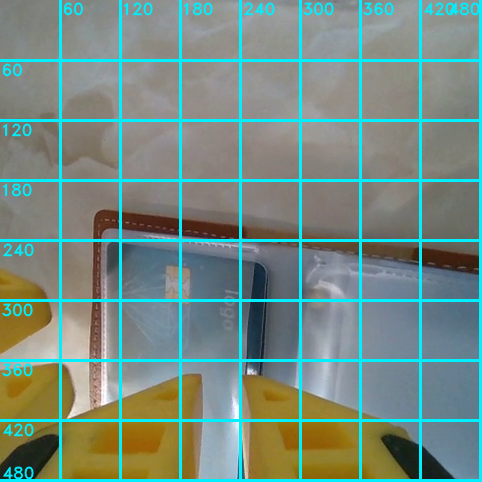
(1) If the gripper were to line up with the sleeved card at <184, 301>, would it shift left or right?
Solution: Looks like left.
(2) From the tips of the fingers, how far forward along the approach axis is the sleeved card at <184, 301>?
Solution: The sleeved card at <184, 301> is 3.4 centimetres ahead.
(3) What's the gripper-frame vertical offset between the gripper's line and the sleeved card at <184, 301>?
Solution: 0.4 centimetres up relative to the gripper axis.
